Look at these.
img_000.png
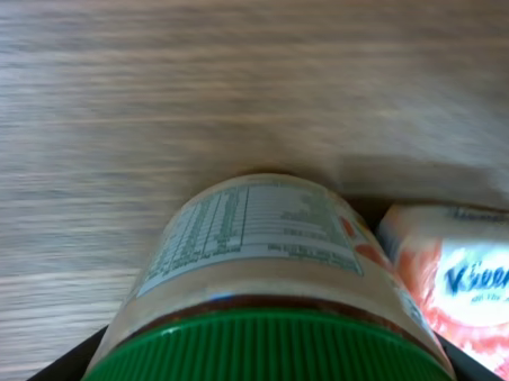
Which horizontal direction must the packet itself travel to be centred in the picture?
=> left
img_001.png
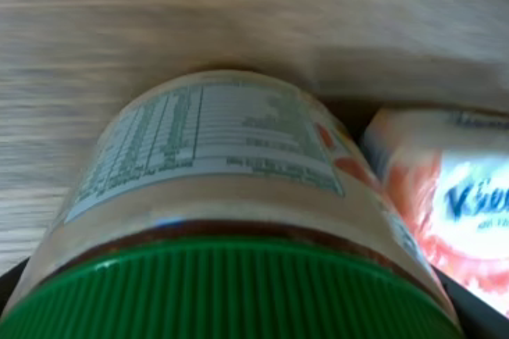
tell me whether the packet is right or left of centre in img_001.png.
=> right
